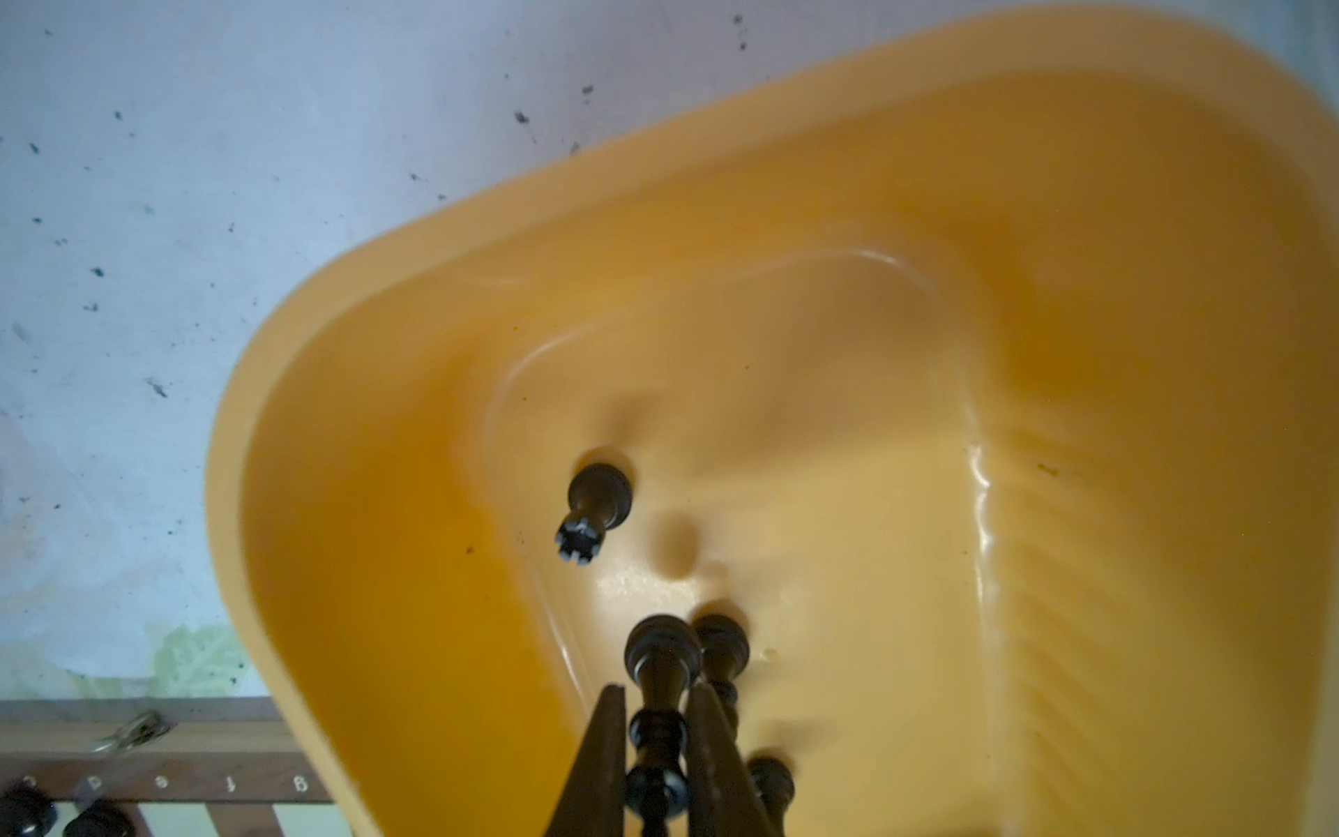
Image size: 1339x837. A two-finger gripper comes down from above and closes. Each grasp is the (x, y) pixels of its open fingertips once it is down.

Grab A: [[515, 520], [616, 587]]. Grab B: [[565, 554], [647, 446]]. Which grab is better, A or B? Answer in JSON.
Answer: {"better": "B", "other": "slips"}

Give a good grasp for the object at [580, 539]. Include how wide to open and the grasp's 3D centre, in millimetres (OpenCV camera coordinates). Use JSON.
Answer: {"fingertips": [[550, 465], [652, 537]], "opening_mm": 34, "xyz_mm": [-15, 15, 128]}

